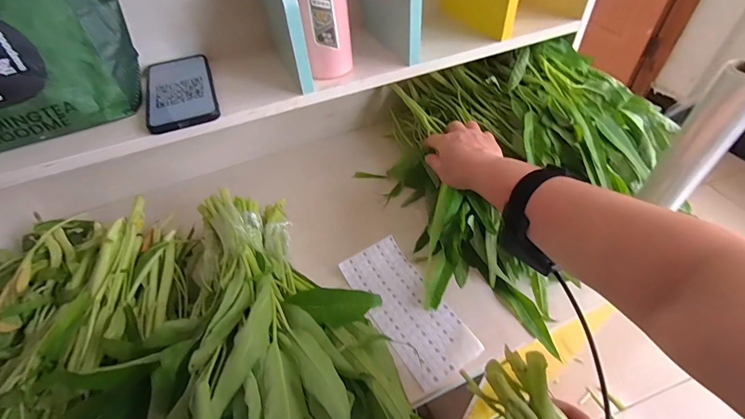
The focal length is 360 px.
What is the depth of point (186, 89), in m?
0.45
